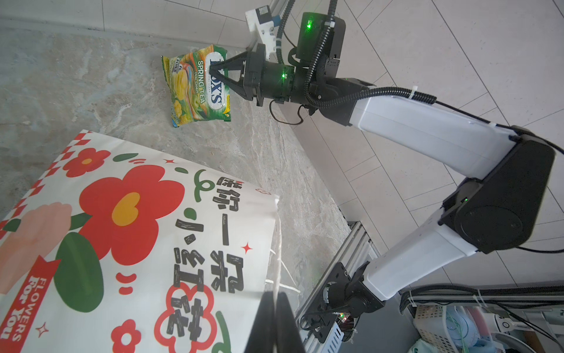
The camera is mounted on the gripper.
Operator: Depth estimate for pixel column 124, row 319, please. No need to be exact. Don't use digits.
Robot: fifteen centimetres
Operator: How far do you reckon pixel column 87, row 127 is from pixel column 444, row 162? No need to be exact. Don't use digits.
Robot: fifty-seven centimetres
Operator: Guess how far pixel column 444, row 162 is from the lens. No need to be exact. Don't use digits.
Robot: twenty-seven centimetres
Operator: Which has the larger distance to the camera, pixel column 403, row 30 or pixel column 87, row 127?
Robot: pixel column 403, row 30
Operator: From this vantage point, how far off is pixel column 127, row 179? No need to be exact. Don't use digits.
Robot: twenty centimetres
